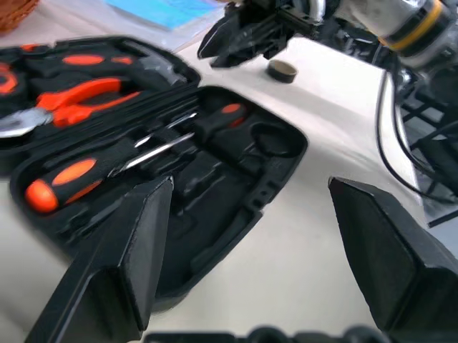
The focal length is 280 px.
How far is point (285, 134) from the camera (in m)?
0.295
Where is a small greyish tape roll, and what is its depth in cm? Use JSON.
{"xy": [281, 71], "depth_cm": 43.9}
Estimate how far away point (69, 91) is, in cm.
23.2
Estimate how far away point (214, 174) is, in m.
0.232
